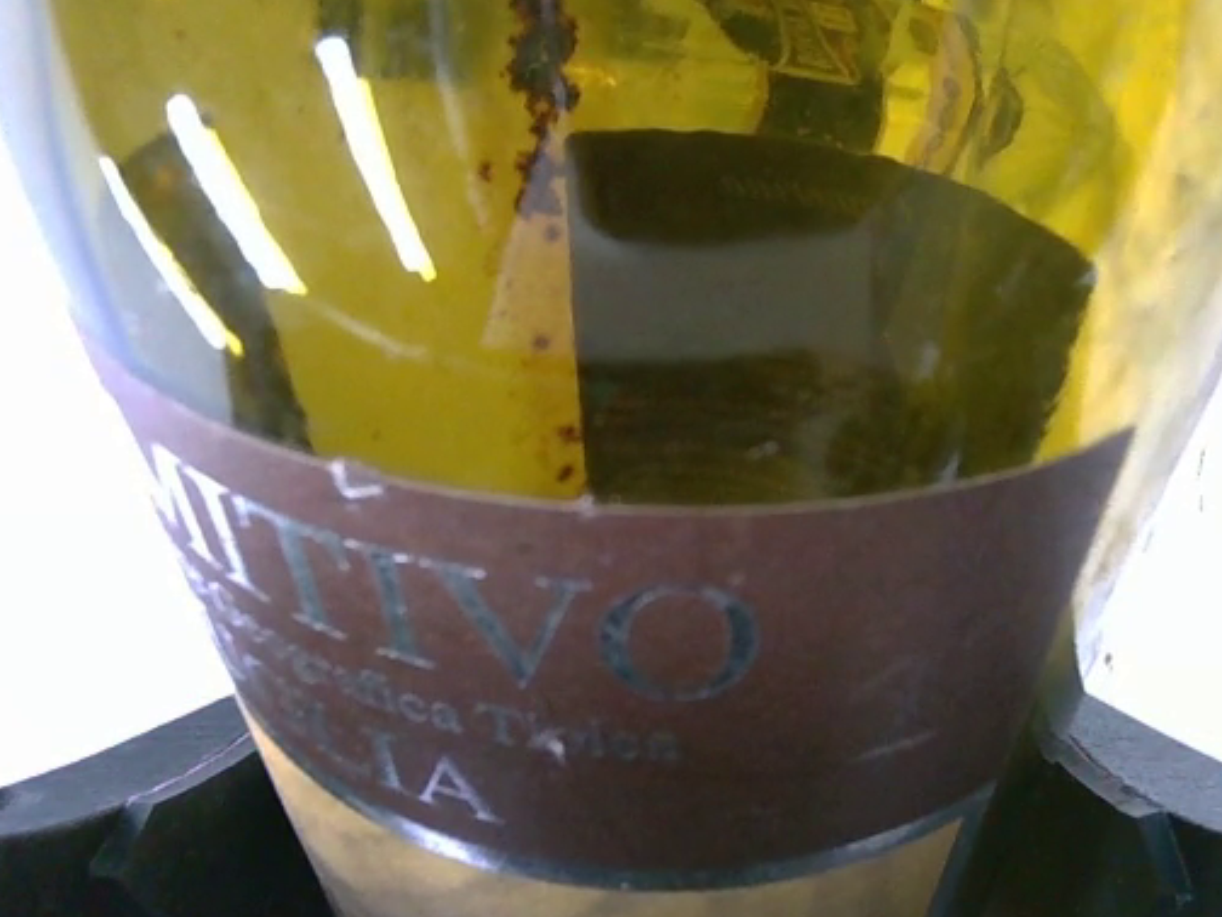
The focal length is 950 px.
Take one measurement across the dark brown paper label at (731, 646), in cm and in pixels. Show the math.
Actual span ≈ 5.4 cm
Endpoints: (205, 602), (1036, 673)
Apparent span = √((1036 − 205)² + (673 − 602)²) = 834 px
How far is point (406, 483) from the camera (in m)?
0.048
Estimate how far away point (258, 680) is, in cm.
6.1
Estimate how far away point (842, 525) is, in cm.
4.9
